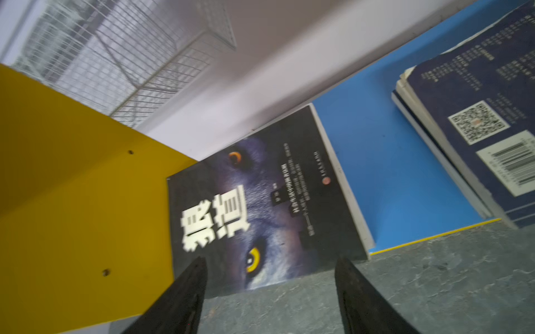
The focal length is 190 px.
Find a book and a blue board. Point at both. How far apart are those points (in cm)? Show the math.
Book: pixel (264, 211), depth ≈ 19.2 cm
Blue board: pixel (413, 204), depth ≈ 18.0 cm
Gap across the image ≈ 14.3 cm
Depth gap = 19.2 − 18.0 = 1.2 cm
Distance = √(gap across the image² + depth gap²) = √(14.3² + 1.2²) = 14.4 cm
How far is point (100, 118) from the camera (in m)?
0.218
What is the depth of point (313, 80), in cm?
46.9
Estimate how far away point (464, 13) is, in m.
0.215
